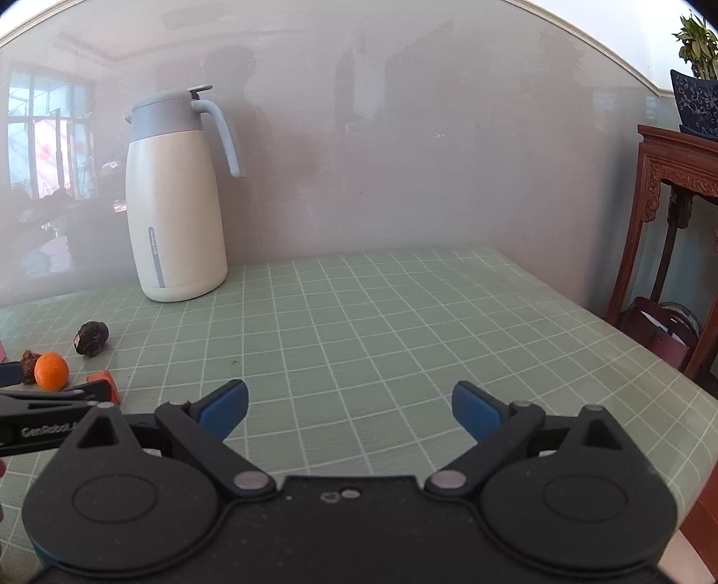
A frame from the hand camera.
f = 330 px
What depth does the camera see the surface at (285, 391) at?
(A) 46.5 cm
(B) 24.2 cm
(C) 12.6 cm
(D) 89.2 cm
B
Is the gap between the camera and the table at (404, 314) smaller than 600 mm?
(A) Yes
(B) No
A
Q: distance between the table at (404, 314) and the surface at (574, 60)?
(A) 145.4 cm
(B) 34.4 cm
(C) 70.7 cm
C
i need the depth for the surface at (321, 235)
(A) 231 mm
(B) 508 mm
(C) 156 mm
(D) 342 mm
B
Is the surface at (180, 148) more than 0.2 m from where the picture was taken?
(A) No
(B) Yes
B
